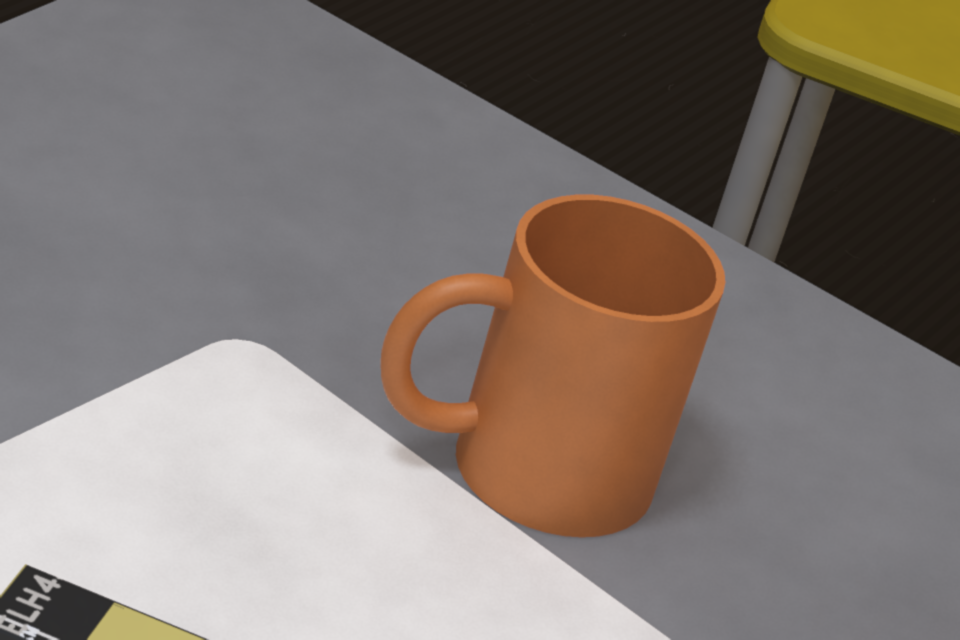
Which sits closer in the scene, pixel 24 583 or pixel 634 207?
pixel 24 583

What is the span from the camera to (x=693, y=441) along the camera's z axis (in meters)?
0.93

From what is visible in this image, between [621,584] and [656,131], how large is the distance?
1.86m

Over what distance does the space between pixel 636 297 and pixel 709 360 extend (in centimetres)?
9.1

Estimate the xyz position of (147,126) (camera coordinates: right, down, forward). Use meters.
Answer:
(-0.129, -0.075, 1.013)

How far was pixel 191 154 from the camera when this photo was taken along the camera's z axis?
1.00 m

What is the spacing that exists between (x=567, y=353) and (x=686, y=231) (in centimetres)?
6.8

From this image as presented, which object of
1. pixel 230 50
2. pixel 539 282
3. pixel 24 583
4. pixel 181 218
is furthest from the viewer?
pixel 230 50

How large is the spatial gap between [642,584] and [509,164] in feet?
0.81

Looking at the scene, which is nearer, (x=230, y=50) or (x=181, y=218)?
(x=181, y=218)

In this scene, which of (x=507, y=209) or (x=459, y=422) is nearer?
(x=459, y=422)

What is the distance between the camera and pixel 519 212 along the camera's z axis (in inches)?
40.27

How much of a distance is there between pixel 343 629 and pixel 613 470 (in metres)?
0.11

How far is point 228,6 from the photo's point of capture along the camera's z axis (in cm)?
110.2

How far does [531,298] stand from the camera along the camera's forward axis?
829mm

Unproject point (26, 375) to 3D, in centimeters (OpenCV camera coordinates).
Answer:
(-15.1, 1.9, 87.3)

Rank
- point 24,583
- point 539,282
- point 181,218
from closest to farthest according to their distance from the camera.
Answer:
point 24,583 → point 539,282 → point 181,218

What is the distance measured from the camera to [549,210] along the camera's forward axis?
86.0cm

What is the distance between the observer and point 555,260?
34.60 inches

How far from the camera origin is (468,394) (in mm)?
920

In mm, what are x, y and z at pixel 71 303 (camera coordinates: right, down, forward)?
(-142, -6, 911)

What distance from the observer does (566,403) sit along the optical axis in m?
0.84

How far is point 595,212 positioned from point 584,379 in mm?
69
